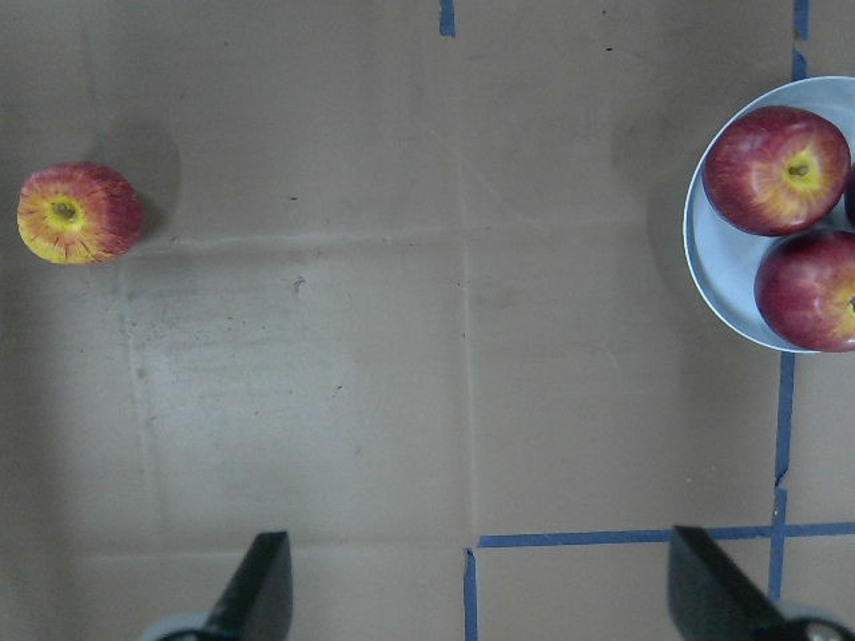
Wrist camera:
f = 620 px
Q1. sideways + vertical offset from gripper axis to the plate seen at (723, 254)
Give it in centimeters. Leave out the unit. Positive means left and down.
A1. -18.7, -7.6

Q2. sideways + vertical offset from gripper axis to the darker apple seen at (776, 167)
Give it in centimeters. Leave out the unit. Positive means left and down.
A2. -18.6, -12.6

